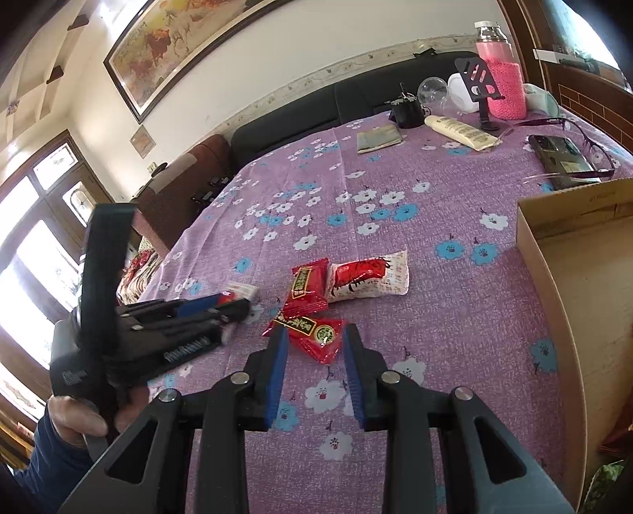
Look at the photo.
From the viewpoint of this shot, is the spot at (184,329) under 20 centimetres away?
Yes
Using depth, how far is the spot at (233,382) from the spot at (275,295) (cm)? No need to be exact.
Roughly 15 centimetres
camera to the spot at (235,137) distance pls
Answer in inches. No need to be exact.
Roughly 60 inches
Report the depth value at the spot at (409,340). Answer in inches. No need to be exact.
Roughly 5 inches
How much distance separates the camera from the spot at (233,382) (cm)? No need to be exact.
Roughly 7 centimetres
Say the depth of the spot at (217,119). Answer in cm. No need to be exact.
Roughly 157 centimetres
